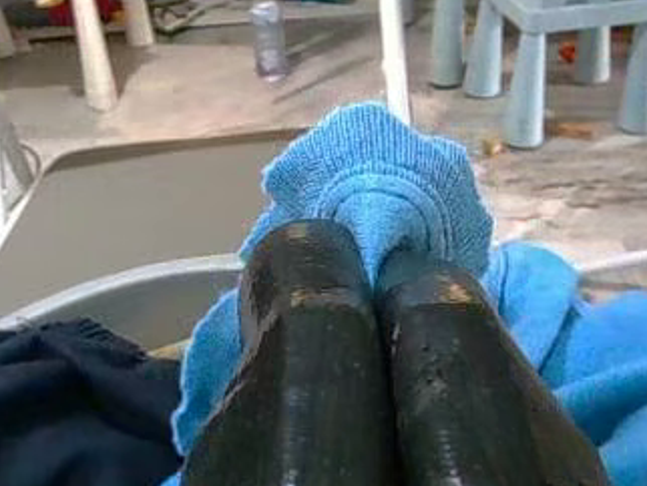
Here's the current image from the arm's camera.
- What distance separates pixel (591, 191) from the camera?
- approximately 53.7 in
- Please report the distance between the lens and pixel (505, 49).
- approximately 66.7 in
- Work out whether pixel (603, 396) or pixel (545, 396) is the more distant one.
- pixel (603, 396)
